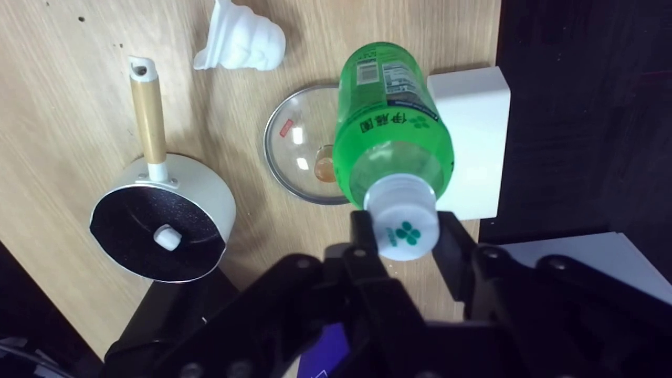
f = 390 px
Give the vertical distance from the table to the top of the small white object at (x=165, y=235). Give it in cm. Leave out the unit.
3.5

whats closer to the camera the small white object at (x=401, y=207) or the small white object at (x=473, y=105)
small white object at (x=401, y=207)

